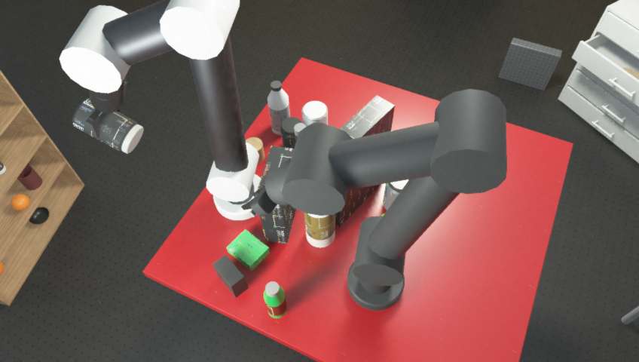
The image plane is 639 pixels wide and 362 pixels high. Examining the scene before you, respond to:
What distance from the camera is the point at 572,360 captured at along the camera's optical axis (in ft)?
5.781

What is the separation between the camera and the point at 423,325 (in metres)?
1.142

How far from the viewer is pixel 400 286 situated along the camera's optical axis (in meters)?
1.160

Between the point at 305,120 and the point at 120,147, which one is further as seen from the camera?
the point at 305,120

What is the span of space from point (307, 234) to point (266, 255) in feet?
0.386

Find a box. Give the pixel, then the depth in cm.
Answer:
[248, 250], 123.2 cm

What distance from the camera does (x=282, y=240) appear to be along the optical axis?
125.6 centimetres

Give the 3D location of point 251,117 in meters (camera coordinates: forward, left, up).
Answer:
(2.473, 0.346, 0.323)

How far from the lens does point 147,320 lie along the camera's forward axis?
188.0 cm

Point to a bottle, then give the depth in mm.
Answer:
[275,300], 1080 mm

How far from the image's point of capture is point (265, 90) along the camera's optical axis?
2581mm

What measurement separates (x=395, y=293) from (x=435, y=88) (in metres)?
1.654

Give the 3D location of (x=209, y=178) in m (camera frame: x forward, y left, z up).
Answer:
(1.191, 0.268, 0.006)

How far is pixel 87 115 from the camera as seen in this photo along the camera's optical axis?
1.124 metres

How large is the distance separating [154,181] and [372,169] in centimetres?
173.2

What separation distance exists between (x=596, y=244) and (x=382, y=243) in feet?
4.873

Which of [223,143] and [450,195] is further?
[223,143]

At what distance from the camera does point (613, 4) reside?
2.056m
